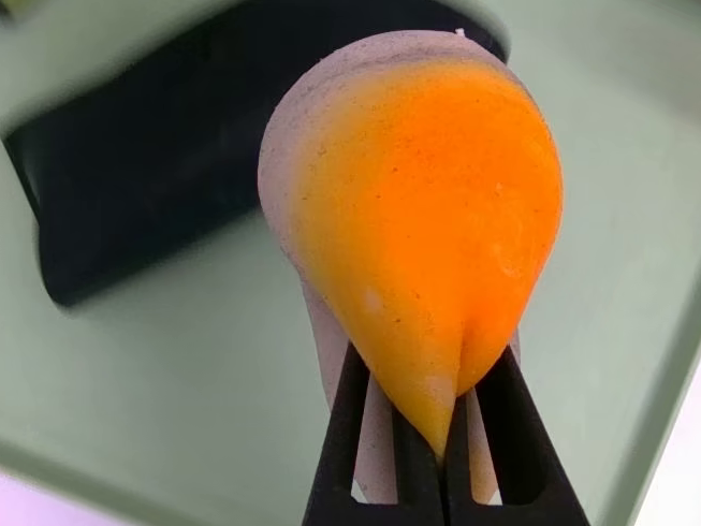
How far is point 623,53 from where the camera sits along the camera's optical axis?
28.4 centimetres

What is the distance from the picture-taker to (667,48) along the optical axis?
0.286 meters

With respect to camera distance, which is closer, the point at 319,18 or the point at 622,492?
the point at 319,18

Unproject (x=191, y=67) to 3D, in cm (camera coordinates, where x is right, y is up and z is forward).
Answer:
(-5.3, 6.5, 23.7)

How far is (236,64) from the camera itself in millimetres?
235

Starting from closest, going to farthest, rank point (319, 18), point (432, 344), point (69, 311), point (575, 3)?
point (432, 344) → point (319, 18) → point (69, 311) → point (575, 3)

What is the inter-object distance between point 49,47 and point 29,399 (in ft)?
0.434

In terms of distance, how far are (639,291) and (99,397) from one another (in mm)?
213

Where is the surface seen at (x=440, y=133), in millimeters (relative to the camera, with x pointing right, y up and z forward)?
(12, 17, 93)

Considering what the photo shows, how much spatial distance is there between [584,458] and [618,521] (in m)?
0.028

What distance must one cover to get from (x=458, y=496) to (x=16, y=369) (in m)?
0.226

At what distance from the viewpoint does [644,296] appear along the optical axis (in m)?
0.275

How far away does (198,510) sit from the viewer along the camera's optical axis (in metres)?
0.256

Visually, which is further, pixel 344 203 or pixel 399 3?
pixel 399 3

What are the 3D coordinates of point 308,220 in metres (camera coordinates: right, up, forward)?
(-0.006, 0.006, 0.096)

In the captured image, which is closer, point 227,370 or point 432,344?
point 432,344

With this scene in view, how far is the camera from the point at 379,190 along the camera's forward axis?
0.298ft

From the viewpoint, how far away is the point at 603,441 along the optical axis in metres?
0.269

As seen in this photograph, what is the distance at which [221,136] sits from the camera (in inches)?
9.02

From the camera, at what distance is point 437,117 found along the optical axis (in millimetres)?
94

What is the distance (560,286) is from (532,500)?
0.677 feet

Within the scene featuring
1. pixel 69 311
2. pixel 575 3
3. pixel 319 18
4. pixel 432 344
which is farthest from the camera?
pixel 575 3

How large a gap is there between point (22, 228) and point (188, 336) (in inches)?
2.90
